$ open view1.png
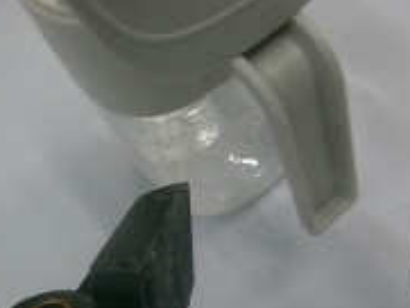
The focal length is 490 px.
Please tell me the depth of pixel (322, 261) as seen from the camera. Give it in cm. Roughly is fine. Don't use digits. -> Eighteen centimetres
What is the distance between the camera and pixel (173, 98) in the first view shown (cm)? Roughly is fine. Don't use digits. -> Fourteen centimetres
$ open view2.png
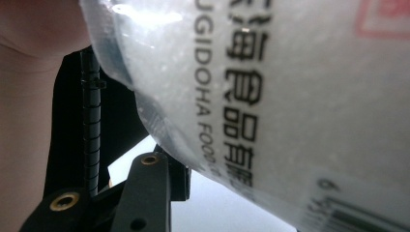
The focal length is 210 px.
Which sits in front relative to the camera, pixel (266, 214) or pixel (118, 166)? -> Pixel (266, 214)
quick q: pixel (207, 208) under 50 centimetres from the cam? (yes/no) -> Yes
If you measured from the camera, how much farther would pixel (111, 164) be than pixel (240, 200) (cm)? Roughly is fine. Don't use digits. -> Sixteen centimetres
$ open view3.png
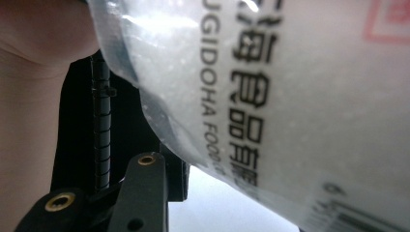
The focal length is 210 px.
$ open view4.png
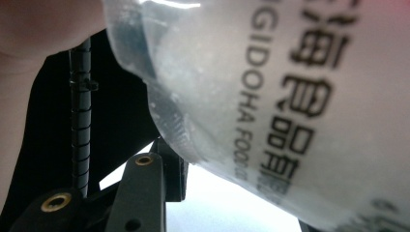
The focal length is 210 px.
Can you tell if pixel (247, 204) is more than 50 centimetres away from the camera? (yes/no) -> No
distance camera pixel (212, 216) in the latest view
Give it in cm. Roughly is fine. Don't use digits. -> Twenty-six centimetres
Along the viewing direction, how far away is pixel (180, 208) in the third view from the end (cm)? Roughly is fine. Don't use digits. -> Twenty-seven centimetres
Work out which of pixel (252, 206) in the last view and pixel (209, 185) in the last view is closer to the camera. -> Pixel (252, 206) in the last view
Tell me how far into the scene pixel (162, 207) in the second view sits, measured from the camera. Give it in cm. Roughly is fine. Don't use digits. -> Seven centimetres
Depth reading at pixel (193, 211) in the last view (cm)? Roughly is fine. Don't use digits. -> Twenty-seven centimetres
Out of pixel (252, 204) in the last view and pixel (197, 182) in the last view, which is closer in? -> Pixel (252, 204) in the last view
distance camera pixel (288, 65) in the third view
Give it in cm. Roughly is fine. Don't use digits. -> Five centimetres
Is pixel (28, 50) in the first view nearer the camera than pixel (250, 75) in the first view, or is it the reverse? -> Pixel (250, 75) in the first view
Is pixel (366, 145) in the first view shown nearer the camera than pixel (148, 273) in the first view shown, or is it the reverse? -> Pixel (148, 273) in the first view shown
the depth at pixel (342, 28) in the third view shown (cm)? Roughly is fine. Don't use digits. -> Four centimetres
